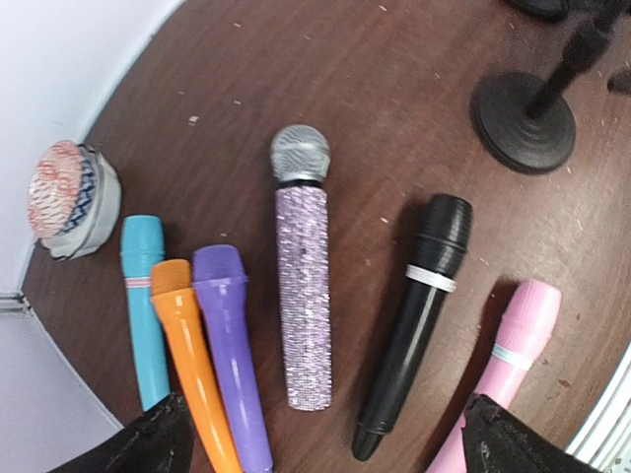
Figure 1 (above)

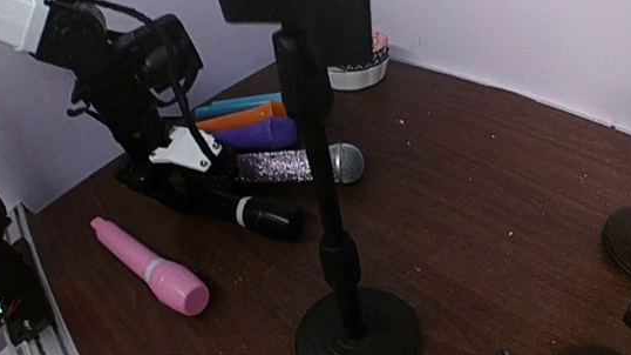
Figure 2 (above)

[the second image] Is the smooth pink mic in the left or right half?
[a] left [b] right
[a]
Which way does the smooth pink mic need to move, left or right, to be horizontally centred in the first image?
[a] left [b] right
[a]
